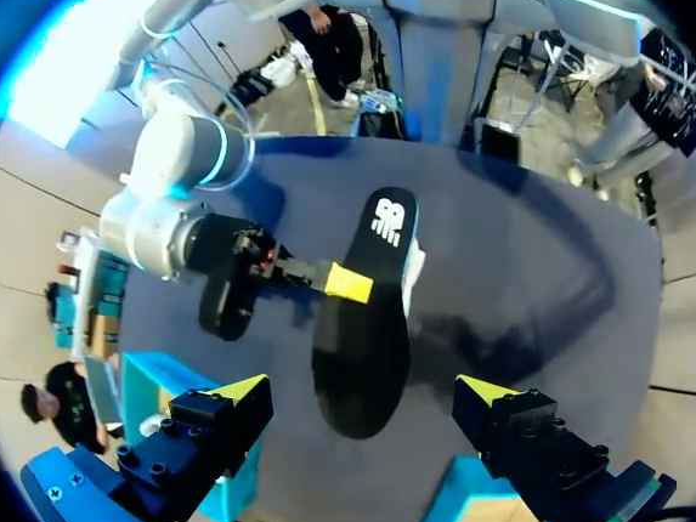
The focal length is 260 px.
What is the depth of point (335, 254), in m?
0.505
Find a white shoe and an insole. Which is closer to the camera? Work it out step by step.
White shoe: at (350, 101), depth ≈ 144.9 cm
Insole: at (361, 361), depth ≈ 21.4 cm
Compare the depths: 21.4 < 144.9
Answer: insole
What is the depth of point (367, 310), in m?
0.226
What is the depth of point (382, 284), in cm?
23.3
